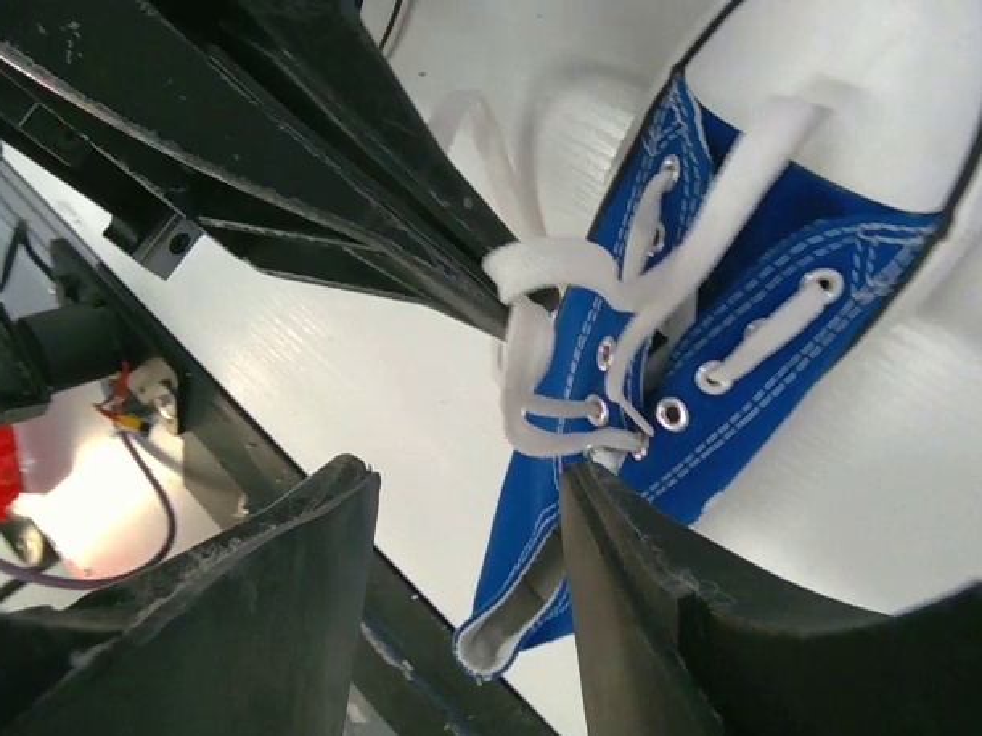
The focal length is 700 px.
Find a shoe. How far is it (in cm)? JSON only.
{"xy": [815, 164], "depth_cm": 15.5}
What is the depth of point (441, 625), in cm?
39.6
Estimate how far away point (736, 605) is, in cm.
7.1
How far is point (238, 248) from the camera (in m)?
0.169
